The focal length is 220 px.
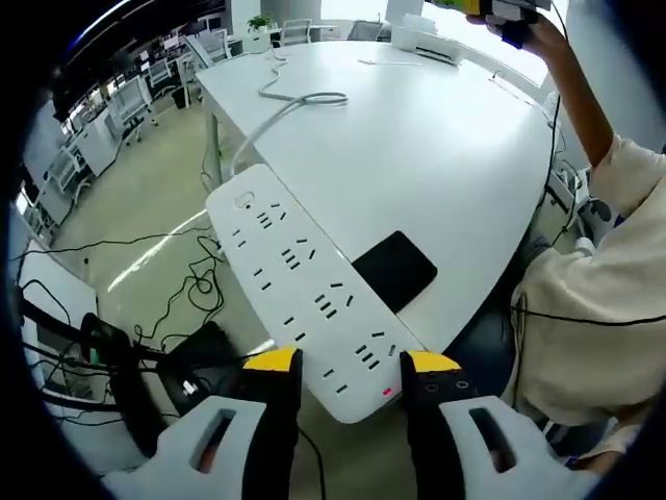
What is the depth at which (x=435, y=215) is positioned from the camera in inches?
7.68

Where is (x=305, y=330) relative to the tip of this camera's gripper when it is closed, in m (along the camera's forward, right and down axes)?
(0.004, -0.024, -0.001)

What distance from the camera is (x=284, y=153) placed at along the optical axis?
0.731 feet

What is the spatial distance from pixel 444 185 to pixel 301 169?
15.5cm

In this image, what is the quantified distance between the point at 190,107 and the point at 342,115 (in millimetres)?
3145

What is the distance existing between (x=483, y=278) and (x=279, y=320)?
16.9 cm

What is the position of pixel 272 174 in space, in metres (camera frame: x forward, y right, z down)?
(0.186, -0.070, -0.070)

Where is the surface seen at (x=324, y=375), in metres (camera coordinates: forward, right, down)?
(0.116, -0.014, 0.075)

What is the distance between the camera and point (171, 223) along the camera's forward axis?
3.365ft

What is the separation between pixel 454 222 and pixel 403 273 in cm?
8.1

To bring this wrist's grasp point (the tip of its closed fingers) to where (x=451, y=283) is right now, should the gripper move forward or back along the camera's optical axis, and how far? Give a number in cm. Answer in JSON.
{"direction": "forward", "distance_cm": 3.8}

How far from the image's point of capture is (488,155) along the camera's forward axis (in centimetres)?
26.8

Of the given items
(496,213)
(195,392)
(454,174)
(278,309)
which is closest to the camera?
(278,309)

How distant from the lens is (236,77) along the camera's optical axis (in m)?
0.401

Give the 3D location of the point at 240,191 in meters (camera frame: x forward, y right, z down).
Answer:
(0.177, -0.097, -0.054)

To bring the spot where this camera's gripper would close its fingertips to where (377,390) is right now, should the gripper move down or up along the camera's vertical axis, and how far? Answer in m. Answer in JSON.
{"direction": "down", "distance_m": 0.034}

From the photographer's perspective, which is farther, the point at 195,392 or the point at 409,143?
the point at 195,392

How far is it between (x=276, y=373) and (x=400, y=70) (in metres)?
0.731

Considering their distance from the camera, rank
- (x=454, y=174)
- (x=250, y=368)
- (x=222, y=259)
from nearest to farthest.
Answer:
(x=250, y=368), (x=454, y=174), (x=222, y=259)

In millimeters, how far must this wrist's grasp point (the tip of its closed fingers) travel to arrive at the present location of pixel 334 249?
58

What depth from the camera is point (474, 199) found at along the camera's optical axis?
0.212 metres

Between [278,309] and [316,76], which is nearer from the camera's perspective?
[278,309]

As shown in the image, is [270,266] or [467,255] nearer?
[270,266]

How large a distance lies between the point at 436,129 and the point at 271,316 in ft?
1.090

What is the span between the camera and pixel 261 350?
2.525 feet

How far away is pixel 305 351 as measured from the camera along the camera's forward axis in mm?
122

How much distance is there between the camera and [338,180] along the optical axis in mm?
206
